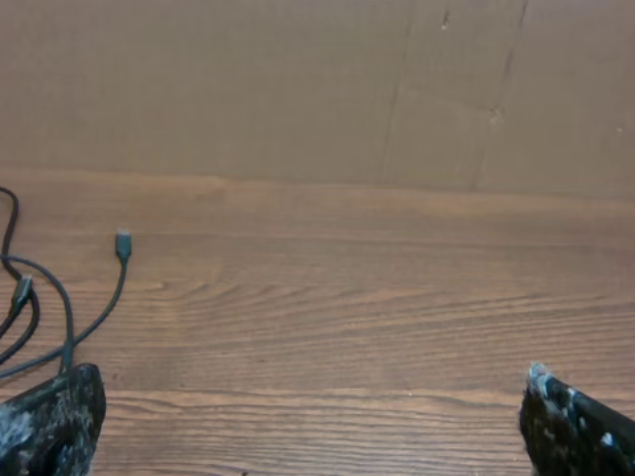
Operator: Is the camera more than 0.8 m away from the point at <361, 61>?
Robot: no
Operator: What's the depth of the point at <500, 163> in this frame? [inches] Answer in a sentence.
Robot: The range from the camera to the point at <500, 163> is 24.6 in.
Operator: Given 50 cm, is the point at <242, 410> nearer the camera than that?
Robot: yes
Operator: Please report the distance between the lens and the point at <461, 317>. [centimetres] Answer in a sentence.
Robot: In camera coordinates, the point at <461, 317> has a depth of 38.2 cm.
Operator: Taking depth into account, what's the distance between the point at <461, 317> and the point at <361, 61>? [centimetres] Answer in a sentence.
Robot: A straight line from the point at <461, 317> to the point at <361, 61> would be 34.1 cm long.
